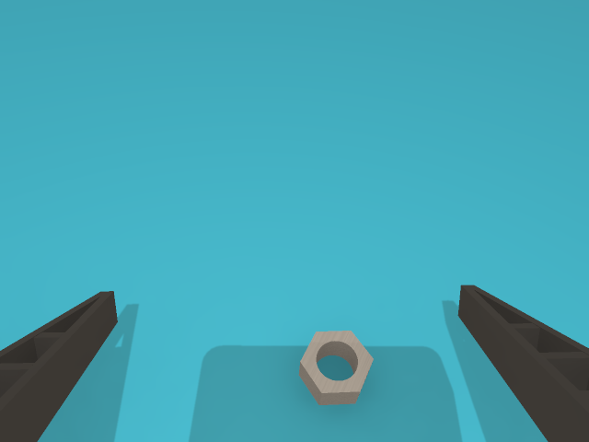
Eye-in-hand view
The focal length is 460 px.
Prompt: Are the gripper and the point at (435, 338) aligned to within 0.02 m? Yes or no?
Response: No.

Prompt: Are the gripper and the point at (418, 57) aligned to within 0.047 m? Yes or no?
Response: No.

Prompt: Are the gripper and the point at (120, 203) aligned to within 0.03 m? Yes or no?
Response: No.

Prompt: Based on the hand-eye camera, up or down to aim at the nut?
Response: down

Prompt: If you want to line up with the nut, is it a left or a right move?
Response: right

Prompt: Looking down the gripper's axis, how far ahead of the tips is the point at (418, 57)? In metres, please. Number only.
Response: 0.135

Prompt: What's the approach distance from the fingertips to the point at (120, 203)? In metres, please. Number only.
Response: 0.048

